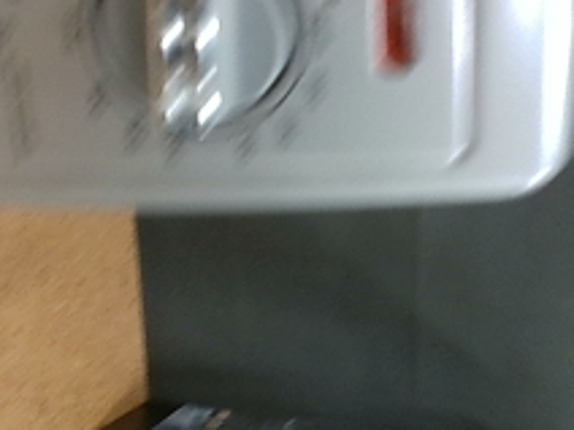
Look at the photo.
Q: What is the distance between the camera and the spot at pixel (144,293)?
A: 592mm
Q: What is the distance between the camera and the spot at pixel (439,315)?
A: 547mm
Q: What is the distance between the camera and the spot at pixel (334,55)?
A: 160mm
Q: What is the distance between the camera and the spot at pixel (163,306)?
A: 594mm
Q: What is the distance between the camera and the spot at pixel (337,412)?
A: 602mm
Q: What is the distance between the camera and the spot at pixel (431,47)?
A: 160mm
